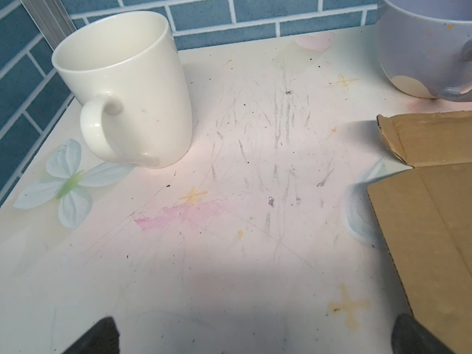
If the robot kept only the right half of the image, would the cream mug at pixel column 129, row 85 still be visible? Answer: No.
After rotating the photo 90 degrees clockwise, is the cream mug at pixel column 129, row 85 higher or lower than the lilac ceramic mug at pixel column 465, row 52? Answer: Higher.
